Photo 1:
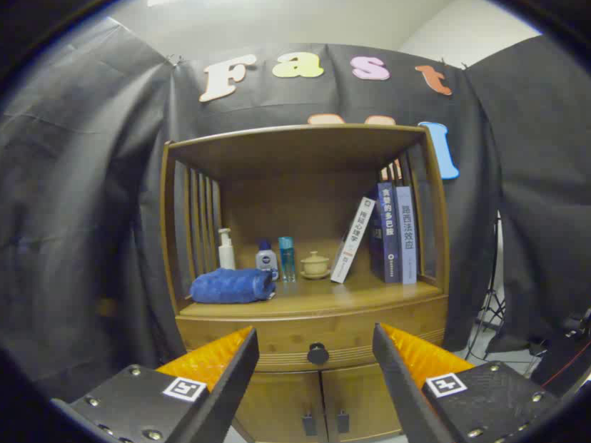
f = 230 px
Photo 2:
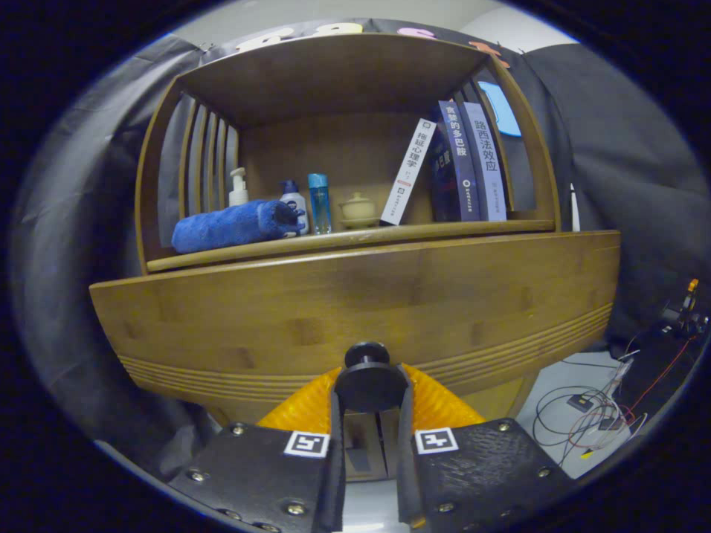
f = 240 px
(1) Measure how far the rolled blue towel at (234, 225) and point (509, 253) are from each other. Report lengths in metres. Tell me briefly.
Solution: Approximately 0.293 meters.
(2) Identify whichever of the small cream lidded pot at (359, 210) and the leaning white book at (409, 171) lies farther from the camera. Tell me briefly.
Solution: The small cream lidded pot is more distant.
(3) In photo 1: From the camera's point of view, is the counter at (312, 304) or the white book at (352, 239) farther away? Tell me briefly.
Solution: Looks like the white book.
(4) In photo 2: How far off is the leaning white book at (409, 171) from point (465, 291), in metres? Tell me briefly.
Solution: That's roughly 0.337 meters.
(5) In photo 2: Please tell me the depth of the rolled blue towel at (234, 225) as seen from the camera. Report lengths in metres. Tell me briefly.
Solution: It's about 0.277 meters away.
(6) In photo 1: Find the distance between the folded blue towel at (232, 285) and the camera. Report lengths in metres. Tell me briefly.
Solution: Around 0.447 meters.
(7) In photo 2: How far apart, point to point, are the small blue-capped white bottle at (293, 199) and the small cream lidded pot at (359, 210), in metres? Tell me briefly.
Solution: They're about 0.149 meters apart.
